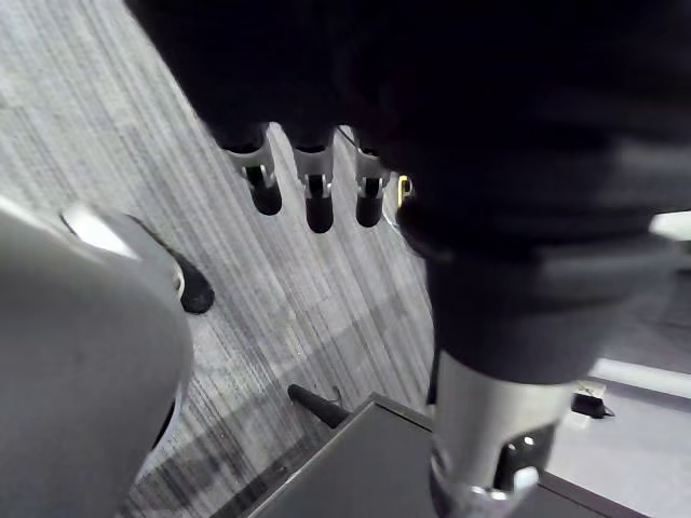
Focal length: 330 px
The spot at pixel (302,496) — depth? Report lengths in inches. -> Close to 14.2 inches.
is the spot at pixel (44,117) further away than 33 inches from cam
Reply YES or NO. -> NO
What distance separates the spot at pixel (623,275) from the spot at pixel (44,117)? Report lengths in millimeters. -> Around 648 millimeters, point to point.
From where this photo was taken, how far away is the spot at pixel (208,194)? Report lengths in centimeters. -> It's about 55.9 centimeters away.
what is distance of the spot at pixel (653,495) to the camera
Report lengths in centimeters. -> Maybe 59.3 centimeters.
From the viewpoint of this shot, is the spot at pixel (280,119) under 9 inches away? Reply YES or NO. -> YES
